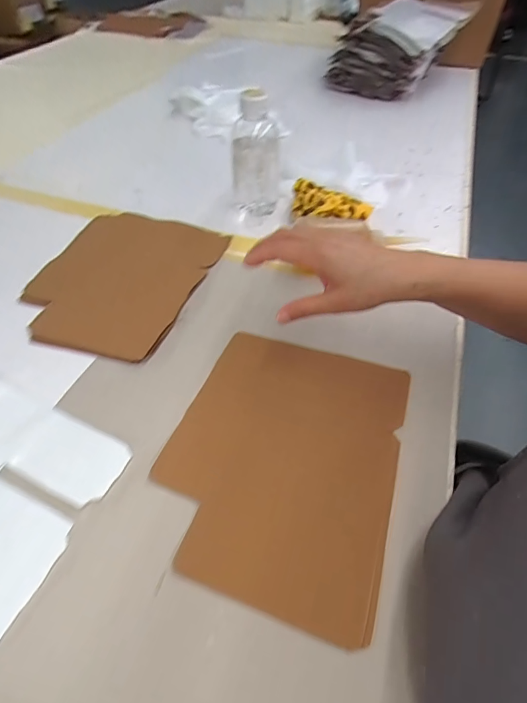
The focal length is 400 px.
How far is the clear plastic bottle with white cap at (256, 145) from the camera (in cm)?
56.2
